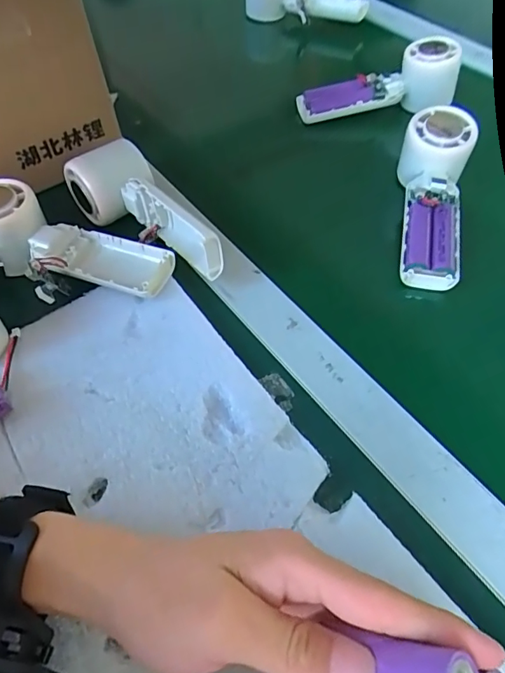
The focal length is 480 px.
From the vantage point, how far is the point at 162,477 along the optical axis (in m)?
0.281

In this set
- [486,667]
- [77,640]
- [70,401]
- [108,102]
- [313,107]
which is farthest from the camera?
[313,107]

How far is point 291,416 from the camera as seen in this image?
1.023 ft

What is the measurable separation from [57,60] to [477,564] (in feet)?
1.473

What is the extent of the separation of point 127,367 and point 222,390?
67 mm

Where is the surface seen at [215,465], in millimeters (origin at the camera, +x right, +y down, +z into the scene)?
(-21, 75, 283)

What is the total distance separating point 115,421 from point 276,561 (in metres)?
0.156

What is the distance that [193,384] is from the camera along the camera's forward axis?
1.034ft

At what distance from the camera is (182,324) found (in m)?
0.337

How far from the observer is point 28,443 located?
0.293m

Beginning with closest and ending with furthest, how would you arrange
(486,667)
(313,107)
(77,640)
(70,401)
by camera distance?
(486,667)
(77,640)
(70,401)
(313,107)

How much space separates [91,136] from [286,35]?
14.92 inches

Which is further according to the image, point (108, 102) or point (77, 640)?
point (108, 102)

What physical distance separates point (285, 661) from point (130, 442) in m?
0.161

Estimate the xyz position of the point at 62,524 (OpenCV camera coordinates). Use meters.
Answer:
(-0.083, 0.082, 0.211)

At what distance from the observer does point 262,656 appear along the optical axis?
0.165 m

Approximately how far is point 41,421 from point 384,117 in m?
0.462

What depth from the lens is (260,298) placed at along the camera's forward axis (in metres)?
0.370

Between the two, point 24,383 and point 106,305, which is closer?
point 24,383

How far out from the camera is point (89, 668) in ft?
0.747

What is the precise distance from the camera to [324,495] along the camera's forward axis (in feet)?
0.916

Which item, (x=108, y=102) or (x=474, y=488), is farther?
(x=108, y=102)

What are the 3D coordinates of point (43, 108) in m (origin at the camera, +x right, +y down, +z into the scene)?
(-0.168, -0.183, 0.389)
